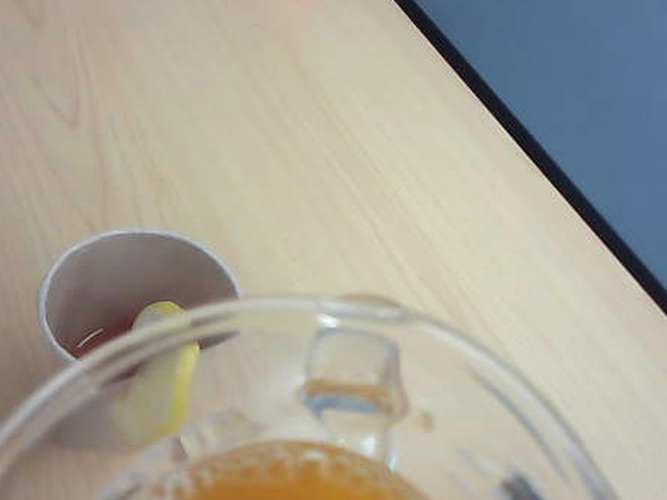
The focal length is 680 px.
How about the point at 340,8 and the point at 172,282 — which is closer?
the point at 172,282

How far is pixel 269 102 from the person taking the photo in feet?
1.829

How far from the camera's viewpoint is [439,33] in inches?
95.87

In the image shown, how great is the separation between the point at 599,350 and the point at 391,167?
21.2 centimetres

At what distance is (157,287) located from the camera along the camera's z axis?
32.2 centimetres

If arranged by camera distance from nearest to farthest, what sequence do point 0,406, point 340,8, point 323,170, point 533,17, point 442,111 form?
point 0,406, point 323,170, point 442,111, point 340,8, point 533,17

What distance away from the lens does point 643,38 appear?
65.08 inches

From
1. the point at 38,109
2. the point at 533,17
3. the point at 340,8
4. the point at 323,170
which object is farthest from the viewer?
the point at 533,17

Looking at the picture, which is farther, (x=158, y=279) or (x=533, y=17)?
(x=533, y=17)

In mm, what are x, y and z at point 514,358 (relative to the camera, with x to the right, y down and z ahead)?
(120, 73, 445)

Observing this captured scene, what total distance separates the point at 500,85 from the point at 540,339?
186.0 centimetres

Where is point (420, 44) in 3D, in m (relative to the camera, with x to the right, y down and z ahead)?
(0.092, -0.220, 0.716)

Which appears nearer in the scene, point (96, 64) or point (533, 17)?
point (96, 64)

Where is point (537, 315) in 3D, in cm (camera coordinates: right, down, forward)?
(14.8, 4.8, 48.2)

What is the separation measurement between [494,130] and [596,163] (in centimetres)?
136.5

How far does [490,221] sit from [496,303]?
89mm

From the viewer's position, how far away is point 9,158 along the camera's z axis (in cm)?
43.3

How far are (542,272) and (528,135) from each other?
5.567 ft

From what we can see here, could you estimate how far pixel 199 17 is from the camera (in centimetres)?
61.2

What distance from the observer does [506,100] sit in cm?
215.8

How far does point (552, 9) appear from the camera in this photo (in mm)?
1920

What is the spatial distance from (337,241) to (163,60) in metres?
0.215

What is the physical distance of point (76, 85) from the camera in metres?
0.498
